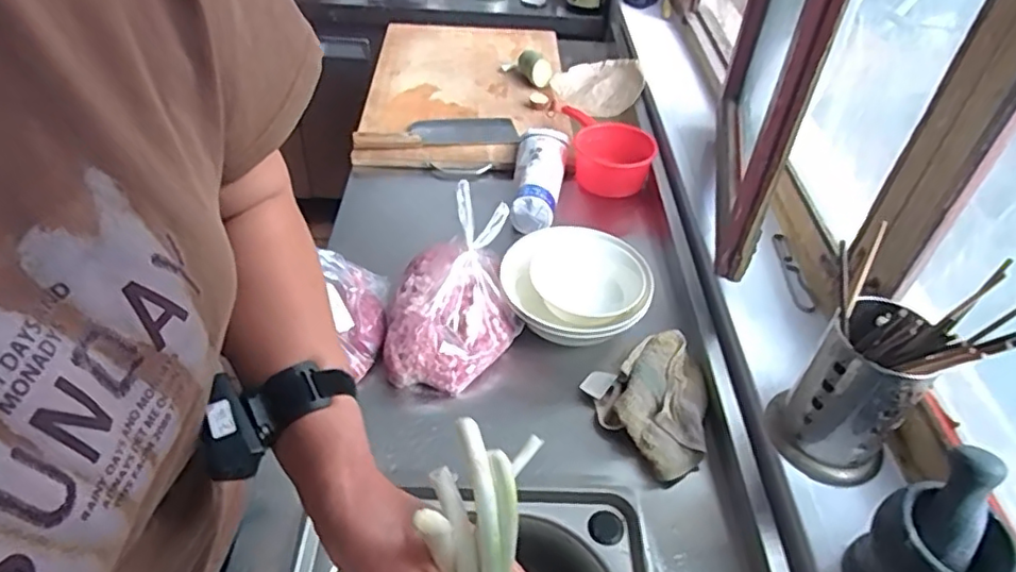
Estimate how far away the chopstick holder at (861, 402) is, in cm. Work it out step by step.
Edge pixels: (906, 307), (802, 472)
Physical span ~ 19.6 cm
Apparent span = sqrt((906 - 802)**2 + (472 - 307)**2) = 195 px
Focal length ~ 650 px
Distance from the camera = focal length * physical span / apparent span = 650 * 19.6 / 195 = 65.3 cm
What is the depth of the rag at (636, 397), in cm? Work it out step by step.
Edge pixels: (627, 354), (699, 465)
Physical span ~ 16.2 cm
Apparent span = sqrt((699 - 627)**2 + (465 - 354)**2) = 132 px
Distance from the camera = focal length * physical span / apparent span = 650 * 16.2 / 132 = 79.8 cm
